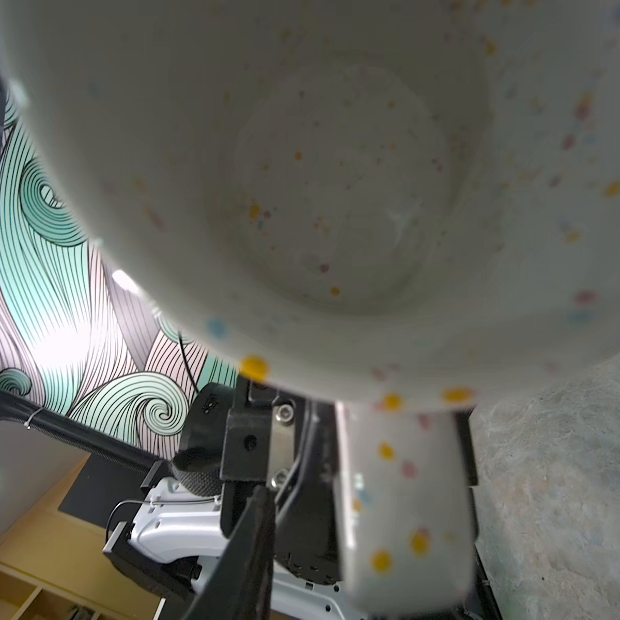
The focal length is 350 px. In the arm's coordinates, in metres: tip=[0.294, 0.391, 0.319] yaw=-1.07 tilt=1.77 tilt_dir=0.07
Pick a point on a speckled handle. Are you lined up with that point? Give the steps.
Speckled handle: pixel (403, 505)
Spot straight below the gripper: right of the image
Offset right in the image ≈ 0.028 m (measured in the arm's xy plane; from this camera angle, the point appears left of the landing spot)
Offset up in the image ≈ -0.047 m
Image right, in the arm's axes = (cos(yaw), sin(yaw)) = (cos(-1.07), sin(-1.07)) = (0.480, -0.877)
Image up, in the arm's axes = (-sin(yaw), cos(yaw)) = (0.877, 0.480)
Move = offset right · image right + offset up · image up = 0.028 · (0.480, -0.877) + (-0.047) · (0.877, 0.480) = (-0.028, -0.047) m
Target = tip + move = (0.294, 0.391) + (-0.028, -0.047) = (0.266, 0.344) m
Distance to move = √((-0.028)² + (-0.047)²) = 0.055 m
Lined up (within 0.02 m)? 0.055 ≥ 0.02, so no
